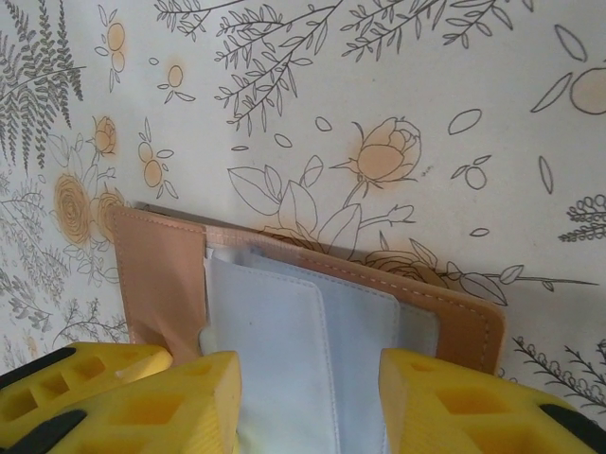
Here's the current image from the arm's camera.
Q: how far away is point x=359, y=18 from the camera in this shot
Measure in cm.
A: 9.9
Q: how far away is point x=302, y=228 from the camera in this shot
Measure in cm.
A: 12.1
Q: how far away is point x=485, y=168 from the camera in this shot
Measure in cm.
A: 8.8
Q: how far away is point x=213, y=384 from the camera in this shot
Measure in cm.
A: 7.3
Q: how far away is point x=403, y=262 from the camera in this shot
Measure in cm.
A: 10.4
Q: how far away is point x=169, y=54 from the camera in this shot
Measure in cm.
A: 14.2
